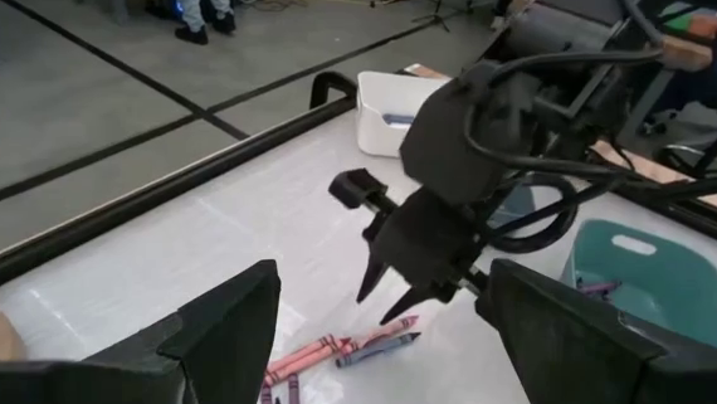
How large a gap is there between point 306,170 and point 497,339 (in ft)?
1.141

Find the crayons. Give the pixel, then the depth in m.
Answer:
(350,347), 0.393 m

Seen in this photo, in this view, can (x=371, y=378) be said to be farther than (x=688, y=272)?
No

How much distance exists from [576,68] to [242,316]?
0.732 feet

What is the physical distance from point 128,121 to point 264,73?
904 mm

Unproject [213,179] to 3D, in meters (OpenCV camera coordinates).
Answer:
(-0.204, -0.032, 0.566)

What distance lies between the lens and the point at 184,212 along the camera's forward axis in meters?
0.505

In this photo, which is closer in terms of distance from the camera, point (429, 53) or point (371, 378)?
point (371, 378)

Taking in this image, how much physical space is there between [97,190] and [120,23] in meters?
1.945

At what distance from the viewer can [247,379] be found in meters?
0.082

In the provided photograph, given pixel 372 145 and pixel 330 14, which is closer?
pixel 372 145

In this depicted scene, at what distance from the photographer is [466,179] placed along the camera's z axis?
227mm

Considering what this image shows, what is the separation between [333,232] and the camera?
0.520 meters

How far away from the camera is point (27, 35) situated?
258.4cm

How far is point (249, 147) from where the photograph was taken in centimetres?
61.6

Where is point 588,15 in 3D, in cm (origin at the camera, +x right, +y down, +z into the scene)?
(13.3, -10.8, 23.9)

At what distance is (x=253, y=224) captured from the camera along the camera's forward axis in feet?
1.669

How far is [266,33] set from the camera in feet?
10.250
